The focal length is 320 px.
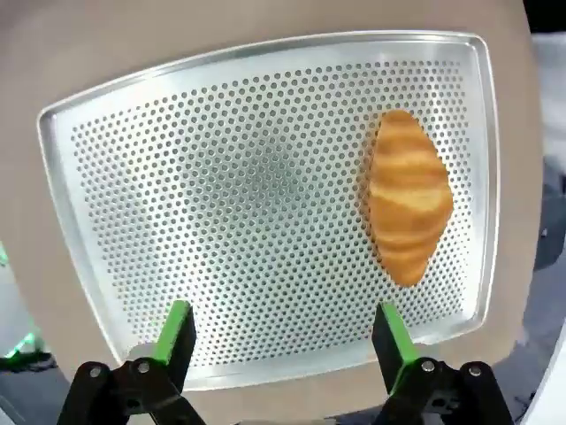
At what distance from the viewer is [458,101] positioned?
0.800 feet

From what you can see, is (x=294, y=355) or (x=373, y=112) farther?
(x=294, y=355)

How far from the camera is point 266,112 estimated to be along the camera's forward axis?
9.33 inches

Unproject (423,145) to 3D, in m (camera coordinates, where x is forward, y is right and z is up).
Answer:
(0.215, 0.102, 0.053)

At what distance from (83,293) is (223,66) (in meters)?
0.252

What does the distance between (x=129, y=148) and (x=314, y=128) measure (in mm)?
151

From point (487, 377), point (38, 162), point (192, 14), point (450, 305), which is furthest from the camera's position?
point (450, 305)

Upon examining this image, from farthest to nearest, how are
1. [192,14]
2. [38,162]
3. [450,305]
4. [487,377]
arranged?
1. [450,305]
2. [38,162]
3. [192,14]
4. [487,377]

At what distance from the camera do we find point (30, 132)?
0.225 metres

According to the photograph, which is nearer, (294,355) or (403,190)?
(403,190)

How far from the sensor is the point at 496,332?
326 millimetres

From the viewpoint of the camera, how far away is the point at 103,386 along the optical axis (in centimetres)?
7.5

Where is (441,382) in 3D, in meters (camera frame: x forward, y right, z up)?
(0.083, 0.050, -0.051)

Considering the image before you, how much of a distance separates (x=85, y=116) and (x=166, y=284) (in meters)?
0.167

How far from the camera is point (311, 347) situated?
0.992 feet

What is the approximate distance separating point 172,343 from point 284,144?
180mm

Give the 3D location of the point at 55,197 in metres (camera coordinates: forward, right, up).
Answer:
(0.237, -0.205, 0.019)

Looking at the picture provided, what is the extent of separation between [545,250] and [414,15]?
1060mm

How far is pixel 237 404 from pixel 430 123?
354 millimetres

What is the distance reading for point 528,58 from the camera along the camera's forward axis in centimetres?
23.0

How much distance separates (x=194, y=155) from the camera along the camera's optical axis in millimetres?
243

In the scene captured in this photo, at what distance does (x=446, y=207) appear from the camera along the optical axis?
22.1cm

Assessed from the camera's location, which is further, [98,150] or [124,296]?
[124,296]
